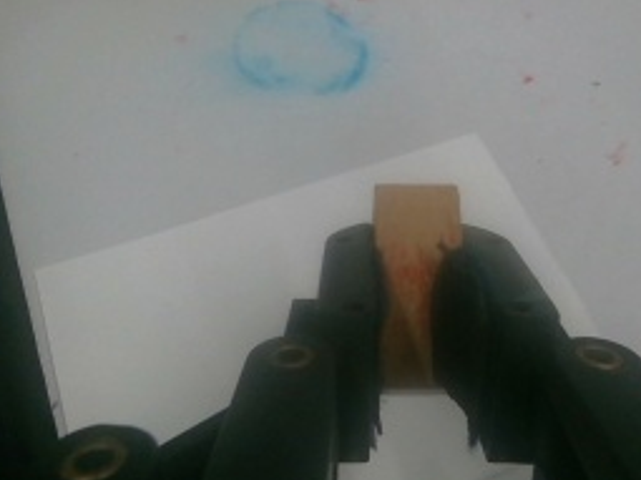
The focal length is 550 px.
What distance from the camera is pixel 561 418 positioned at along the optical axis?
0.063 m

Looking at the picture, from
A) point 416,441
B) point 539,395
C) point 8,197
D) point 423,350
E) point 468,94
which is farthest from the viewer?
point 468,94

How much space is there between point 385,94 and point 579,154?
0.072 m

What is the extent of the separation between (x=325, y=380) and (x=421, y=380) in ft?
0.105

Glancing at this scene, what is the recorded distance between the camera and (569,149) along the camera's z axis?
0.615 feet

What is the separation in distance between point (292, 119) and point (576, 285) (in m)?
0.107

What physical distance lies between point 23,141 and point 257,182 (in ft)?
0.241

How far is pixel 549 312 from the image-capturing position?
0.258ft

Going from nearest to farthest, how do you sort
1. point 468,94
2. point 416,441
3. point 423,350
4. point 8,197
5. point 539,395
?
1. point 539,395
2. point 423,350
3. point 416,441
4. point 8,197
5. point 468,94

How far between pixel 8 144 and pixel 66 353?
2.81 inches

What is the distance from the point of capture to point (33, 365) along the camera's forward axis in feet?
0.496

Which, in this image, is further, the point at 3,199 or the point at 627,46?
the point at 627,46

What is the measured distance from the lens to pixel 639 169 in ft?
0.608

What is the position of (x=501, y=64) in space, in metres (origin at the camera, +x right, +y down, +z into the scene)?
(0.068, -0.066, 0.203)

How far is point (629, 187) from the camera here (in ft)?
0.597

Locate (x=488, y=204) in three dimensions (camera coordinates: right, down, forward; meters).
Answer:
(0.055, -0.012, 0.175)

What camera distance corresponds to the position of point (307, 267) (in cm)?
16.4

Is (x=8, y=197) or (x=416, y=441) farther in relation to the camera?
(x=8, y=197)

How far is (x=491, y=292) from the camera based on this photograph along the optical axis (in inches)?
3.29

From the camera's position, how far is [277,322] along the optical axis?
15.7 centimetres

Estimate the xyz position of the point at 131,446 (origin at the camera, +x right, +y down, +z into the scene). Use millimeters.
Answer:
(-21, 23, 63)
